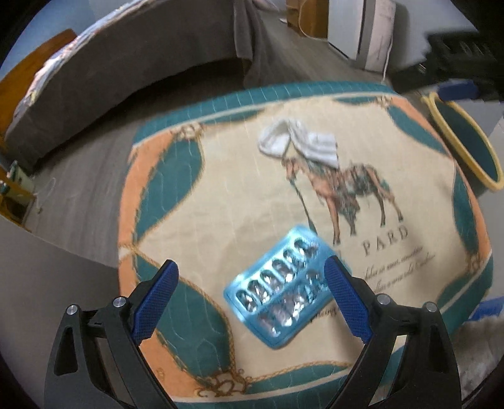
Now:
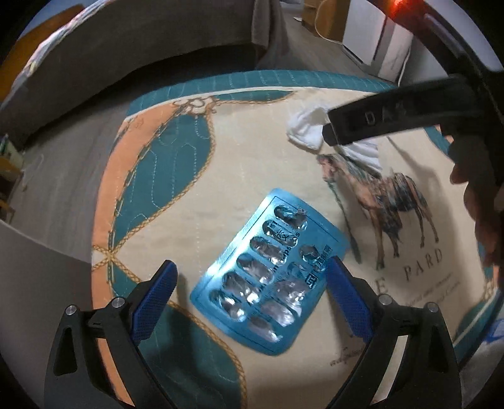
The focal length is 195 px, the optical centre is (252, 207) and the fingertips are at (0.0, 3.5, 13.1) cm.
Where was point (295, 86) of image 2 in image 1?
[266, 103]
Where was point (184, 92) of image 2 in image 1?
[178, 121]
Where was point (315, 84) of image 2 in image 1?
[283, 98]
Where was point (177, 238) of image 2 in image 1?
[182, 232]
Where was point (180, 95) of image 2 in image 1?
[175, 123]
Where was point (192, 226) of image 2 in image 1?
[191, 223]
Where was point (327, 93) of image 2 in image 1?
[294, 105]
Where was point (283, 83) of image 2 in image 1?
[256, 102]
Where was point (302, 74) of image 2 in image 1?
[272, 90]
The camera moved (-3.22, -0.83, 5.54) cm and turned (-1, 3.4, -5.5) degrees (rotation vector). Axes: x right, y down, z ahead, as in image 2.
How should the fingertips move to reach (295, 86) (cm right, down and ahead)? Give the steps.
Same point in image 1: (266, 103)
Lens distortion: too large to triangulate
Estimated depth: about 20.3 cm
Right of the camera: about 5.3 cm
Down from the camera: about -15.0 cm
Offset = (right, down, depth) - fingertips = (5.3, -15.0, 20.3) - (0.0, 3.5, 13.1) = (5.3, -18.5, 7.2) cm
Between the fingers? no
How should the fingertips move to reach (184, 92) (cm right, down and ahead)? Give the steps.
Same point in image 1: (178, 121)
Lens distortion: too large to triangulate
Estimated depth: about 19.6 cm
Right of the camera: about -8.3 cm
Down from the camera: about -14.0 cm
Offset = (right, down, depth) - fingertips = (-8.3, -14.0, 19.6) - (0.0, 3.5, 13.1) = (-8.3, -17.5, 6.5) cm
Between the fingers? no
